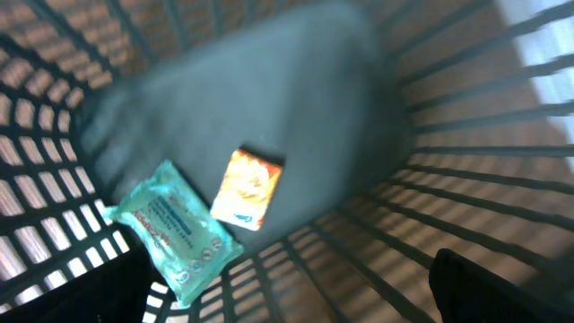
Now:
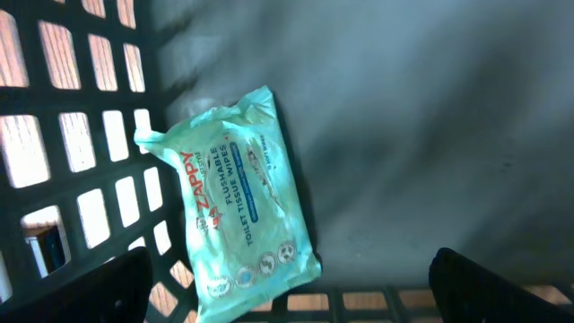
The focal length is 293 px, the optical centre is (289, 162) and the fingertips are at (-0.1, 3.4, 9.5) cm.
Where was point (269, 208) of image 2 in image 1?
[195, 223]
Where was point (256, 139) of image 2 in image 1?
[171, 189]
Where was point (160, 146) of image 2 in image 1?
[118, 214]
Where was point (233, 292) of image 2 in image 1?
[192, 277]
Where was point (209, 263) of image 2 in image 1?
[171, 265]
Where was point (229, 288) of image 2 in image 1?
[189, 275]
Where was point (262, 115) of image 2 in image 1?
[170, 175]
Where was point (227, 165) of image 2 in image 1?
[160, 209]
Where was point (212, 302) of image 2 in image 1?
[182, 288]
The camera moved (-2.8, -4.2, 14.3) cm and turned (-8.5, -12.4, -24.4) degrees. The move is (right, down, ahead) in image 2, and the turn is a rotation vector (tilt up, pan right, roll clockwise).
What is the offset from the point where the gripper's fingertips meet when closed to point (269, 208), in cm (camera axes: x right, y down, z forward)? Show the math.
Match in image 1: (195, 223)
Lens distortion: small
Corrected for the turn = (195, 223) rotated by (8.5, 12.4, 24.4) degrees = (254, 149)
Disparity in y = 149 - 208 = -59 px
Pixels from centre = 149 - 162 = -13 px
Depth = (focal length * move down - pixels from centre * move ahead) / disparity = (293 * (-4.2) - (-13) * 14.3) / (-59) = (-1230.6 - (-185.9)) / (-59) = -1044.7 / (-59) = 17.7 cm
Right of the camera = (x - centre x) * depth / focal length = (269 - 289) * 17.7 / 293 = -1.2 cm
Down from the camera = (y - centre y) * depth / focal length = (208 - 162) * 17.7 / 293 = 2.8 cm
Offset = (right, down, depth) - fingertips = (-1.2, 2.8, 17.7) - (-0.1, 3.4, 9.5) = (-1.1, -0.6, 8.2) cm
Is that point where the fingertips would close? no
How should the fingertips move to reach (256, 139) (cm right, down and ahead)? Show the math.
Match in image 1: (171, 189)
Lens distortion: small
Corrected for the turn = (171, 189) rotated by (8.5, 12.4, 24.4) degrees = (246, 111)
Disparity in y = 111 - 139 = -28 px
Pixels from centre = 111 - 162 = -51 px
Depth = (focal length * move down - pixels from centre * move ahead) / disparity = (293 * (-4.2) - (-51) * 14.3) / (-28) = (-1230.6 - (-729.3)) / (-28) = -501.3 / (-28) = 17.9 cm
Right of the camera = (x - centre x) * depth / focal length = (256 - 289) * 17.9 / 293 = -2.0 cm
Down from the camera = (y - centre y) * depth / focal length = (139 - 162) * 17.9 / 293 = -1.4 cm
Offset = (right, down, depth) - fingertips = (-2.0, -1.4, 17.9) - (-0.1, 3.4, 9.5) = (-1.9, -4.8, 8.4) cm
Is that point where the fingertips would close? no
